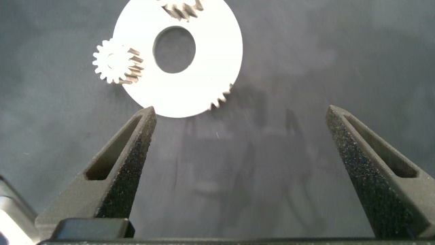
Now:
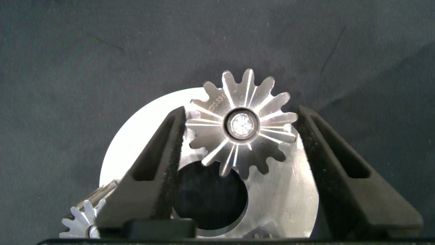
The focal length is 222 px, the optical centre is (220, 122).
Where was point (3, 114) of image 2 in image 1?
[58, 24]
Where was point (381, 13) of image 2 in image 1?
out of view
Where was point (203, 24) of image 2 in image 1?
out of view
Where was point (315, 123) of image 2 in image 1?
on the gripper
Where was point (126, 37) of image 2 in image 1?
out of view
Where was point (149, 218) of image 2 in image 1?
on the gripper
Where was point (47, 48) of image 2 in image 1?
out of view
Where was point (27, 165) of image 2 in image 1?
[72, 52]
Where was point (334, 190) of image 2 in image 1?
on the gripper
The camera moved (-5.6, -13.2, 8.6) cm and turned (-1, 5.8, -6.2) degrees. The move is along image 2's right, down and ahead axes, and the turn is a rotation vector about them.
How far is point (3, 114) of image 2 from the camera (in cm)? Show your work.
Same point in image 1: (58, 24)
Lens distortion: small
Without the rotation = (58, 24) rotated by (1, -5.8, 6.2) degrees = (32, -9)
Shift in y = -9 - 114 = -123 px
Pixels from centre = -9 - 122 = -131 px
Depth = (focal length · move down - pixels from centre · move ahead) / shift = (222 · (-13.2) - (-131) · 8.6) / (-123) = (-2930.4 - (-1126.6)) / (-123) = -1803.8 / (-123) = 14.7 cm
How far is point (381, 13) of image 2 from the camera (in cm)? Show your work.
Same point in image 1: out of view, so can't triangulate
Estimated depth ≈ 12.9 cm
